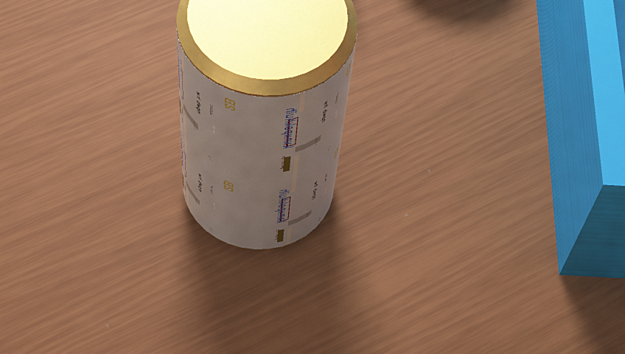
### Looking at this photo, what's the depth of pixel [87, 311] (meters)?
0.537m

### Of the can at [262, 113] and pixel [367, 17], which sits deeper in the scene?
pixel [367, 17]

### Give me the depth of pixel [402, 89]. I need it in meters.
0.607m

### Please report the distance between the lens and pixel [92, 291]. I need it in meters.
0.542m

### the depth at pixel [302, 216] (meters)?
0.539m

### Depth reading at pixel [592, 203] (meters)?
0.511m

